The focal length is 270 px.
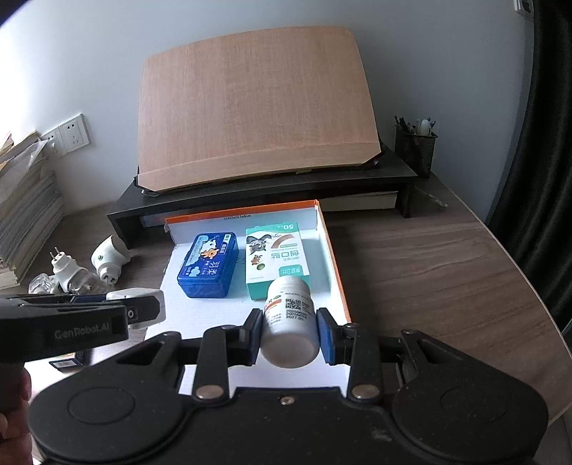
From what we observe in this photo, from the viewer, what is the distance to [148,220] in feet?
1.44

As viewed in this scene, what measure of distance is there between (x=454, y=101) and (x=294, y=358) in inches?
25.55

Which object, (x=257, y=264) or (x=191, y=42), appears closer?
(x=257, y=264)

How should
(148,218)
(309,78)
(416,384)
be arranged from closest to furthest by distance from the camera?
(416,384)
(309,78)
(148,218)

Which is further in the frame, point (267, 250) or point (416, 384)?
point (267, 250)

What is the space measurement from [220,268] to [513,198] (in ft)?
2.55

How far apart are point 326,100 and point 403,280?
0.29 metres

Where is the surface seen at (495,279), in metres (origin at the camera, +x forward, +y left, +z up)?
(0.286, -0.286, -0.041)

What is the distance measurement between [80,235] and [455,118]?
91.2cm

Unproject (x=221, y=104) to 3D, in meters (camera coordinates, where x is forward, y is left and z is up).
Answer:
(0.365, 0.106, 0.228)

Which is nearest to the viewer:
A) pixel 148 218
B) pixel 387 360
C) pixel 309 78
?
pixel 387 360

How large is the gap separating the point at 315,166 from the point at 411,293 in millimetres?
214

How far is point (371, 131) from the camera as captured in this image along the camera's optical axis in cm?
37.3

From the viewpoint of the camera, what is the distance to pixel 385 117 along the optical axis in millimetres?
495

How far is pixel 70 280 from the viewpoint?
306mm

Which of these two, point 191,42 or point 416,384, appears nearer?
point 416,384

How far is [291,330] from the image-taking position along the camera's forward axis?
0.387 ft

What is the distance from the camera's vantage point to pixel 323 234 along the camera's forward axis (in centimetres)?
31.7

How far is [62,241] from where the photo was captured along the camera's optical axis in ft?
1.51

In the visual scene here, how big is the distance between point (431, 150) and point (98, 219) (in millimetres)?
748

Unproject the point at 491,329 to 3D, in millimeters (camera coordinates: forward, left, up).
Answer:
(235, -237, -93)

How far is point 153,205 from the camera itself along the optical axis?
1.168 feet

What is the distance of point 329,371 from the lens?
0.23 metres
